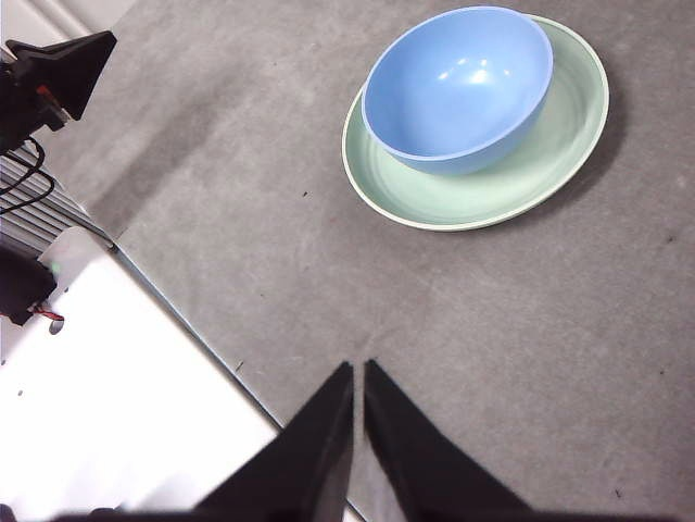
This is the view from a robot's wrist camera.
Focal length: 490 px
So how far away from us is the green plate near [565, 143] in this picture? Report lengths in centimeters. The camera is 34.7 cm from the green plate near [565, 143].
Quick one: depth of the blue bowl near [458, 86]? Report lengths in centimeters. Approximately 40.1 cm.
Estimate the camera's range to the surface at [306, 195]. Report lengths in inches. I'd estimate 17.1 in.
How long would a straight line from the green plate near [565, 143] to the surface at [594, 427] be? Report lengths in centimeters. Roughly 19.1 cm.
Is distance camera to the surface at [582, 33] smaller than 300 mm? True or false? False
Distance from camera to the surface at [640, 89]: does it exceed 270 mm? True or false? True
